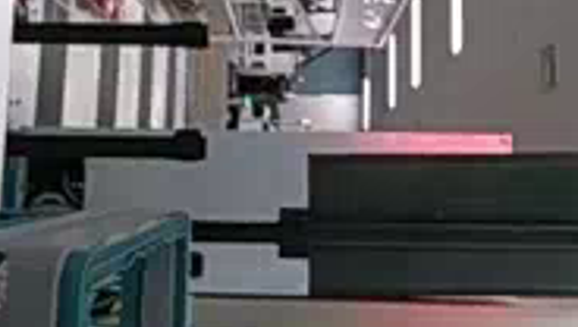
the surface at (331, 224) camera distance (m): 1.5
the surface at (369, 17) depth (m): 2.2
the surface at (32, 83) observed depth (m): 2.8
